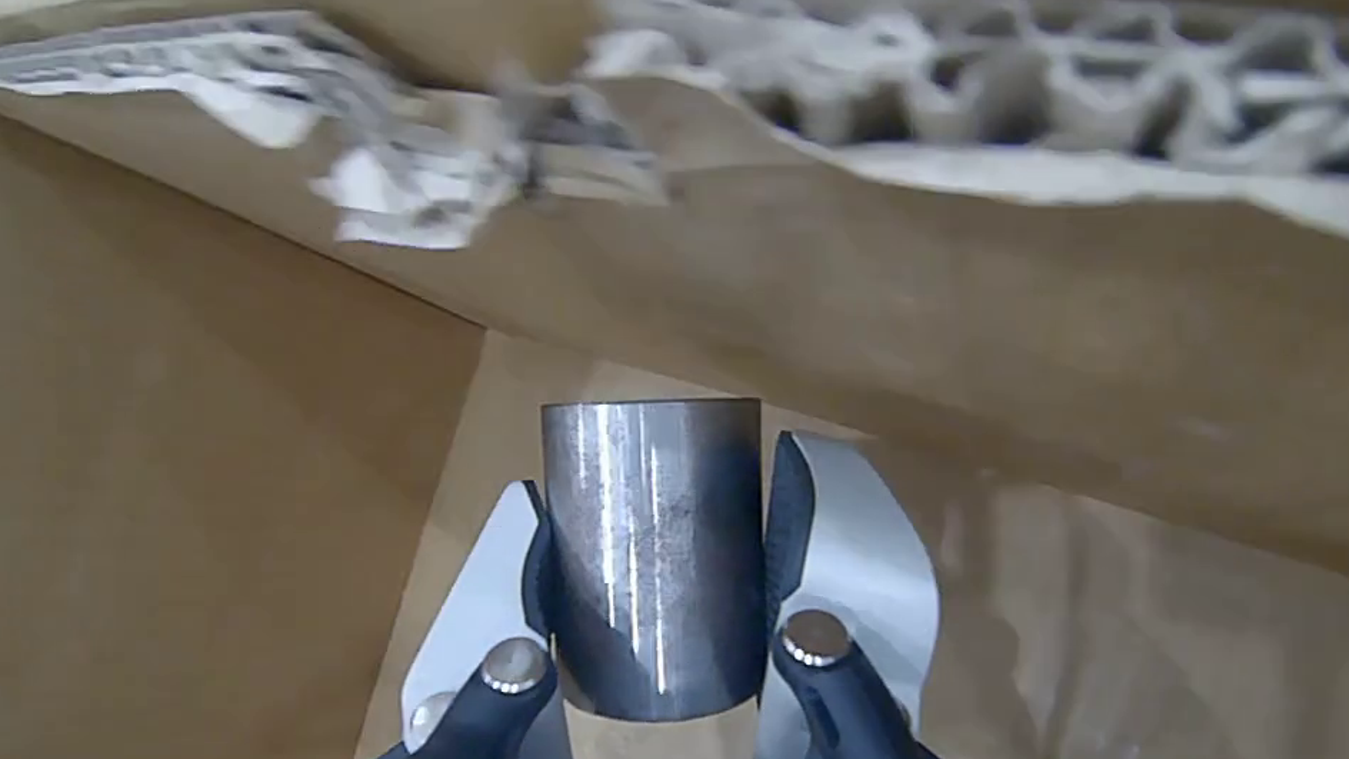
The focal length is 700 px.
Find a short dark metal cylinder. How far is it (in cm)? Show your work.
Pixel: (653, 486)
Edge pixels: (650, 402), (661, 719)
Apparent size = sqrt((661 - 650)**2 + (719 - 402)**2) = 317 px
Actual size ~ 4.6 cm
Depth = focal length * actual size / apparent size = 700 * 4.6 / 317 = 10.2 cm
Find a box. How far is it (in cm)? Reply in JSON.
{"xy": [189, 313], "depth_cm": 16.3}
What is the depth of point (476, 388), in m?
0.249
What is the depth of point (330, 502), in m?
0.217
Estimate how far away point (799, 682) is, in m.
0.083
